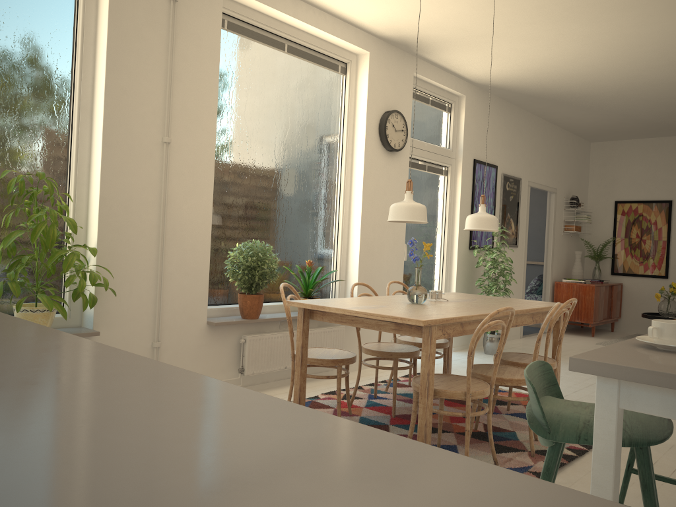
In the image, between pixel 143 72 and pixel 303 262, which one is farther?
pixel 303 262

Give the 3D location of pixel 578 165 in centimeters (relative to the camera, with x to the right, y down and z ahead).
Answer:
(364, -127, 885)

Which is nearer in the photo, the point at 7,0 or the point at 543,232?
the point at 7,0

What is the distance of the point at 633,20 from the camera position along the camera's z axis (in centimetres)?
446

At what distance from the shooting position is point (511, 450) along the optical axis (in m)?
3.14

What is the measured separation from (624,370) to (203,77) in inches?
129

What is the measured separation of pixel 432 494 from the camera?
335 mm

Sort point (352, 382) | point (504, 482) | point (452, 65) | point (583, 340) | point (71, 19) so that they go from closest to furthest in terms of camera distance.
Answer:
1. point (504, 482)
2. point (71, 19)
3. point (352, 382)
4. point (452, 65)
5. point (583, 340)

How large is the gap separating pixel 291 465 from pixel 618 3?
15.4 feet

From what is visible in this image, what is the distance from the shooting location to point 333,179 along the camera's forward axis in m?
5.02

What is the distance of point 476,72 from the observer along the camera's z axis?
595cm

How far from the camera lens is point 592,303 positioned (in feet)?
25.9

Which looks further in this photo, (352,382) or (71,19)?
(352,382)

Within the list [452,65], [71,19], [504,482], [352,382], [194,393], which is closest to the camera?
[504,482]

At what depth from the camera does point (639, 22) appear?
4.49 metres

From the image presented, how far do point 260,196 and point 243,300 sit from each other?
0.84 m

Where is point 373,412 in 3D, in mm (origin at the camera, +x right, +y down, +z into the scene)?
(233, 1058, 3798)

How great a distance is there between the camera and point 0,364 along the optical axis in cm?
60

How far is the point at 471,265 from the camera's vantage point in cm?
652

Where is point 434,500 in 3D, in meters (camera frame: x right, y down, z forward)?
(0.05, 0.14, 0.33)

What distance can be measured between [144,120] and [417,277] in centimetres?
186

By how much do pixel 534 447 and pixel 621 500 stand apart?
0.90m

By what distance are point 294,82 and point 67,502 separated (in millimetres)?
4558
